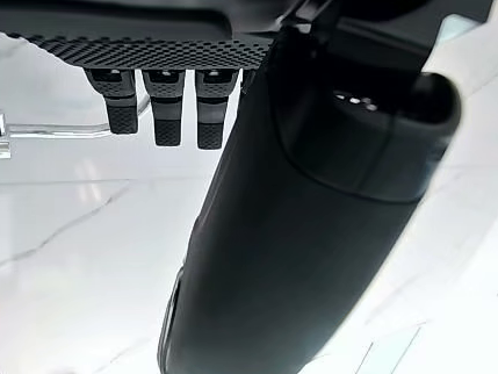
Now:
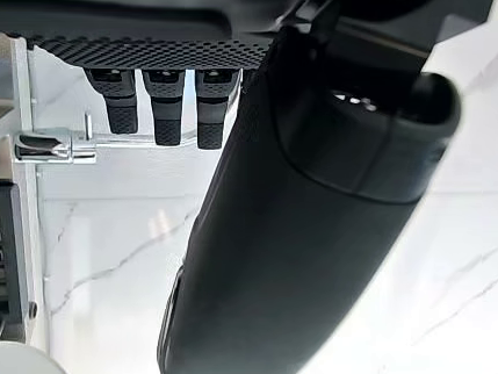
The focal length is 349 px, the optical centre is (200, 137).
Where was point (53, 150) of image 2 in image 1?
out of view
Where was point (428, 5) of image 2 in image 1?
on the gripper
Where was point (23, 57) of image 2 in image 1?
out of view
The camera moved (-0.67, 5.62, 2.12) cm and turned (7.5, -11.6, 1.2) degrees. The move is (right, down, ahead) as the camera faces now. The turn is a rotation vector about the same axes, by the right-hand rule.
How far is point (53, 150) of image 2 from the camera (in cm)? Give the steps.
In image 1: out of view, so can't triangulate
Depth by eye ≈ 46.8 cm
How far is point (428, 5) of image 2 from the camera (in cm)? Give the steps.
In image 1: it moves with the camera, so can't triangulate
Depth by eye ≈ 5.5 cm
